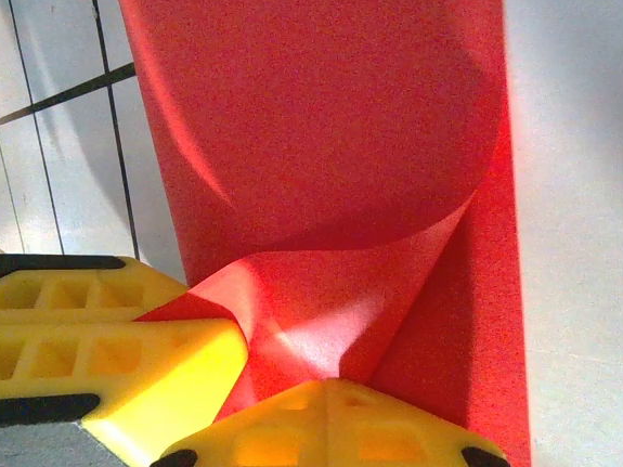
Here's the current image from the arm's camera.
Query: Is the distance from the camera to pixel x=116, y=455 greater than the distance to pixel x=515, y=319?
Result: Yes
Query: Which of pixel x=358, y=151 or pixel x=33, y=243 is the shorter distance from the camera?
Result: pixel x=358, y=151
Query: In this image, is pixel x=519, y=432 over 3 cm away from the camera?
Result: Yes
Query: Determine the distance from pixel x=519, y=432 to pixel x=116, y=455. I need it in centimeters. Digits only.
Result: 7.7
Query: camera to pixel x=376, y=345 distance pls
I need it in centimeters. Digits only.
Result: 8.0
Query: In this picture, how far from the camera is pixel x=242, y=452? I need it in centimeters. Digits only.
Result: 6.8
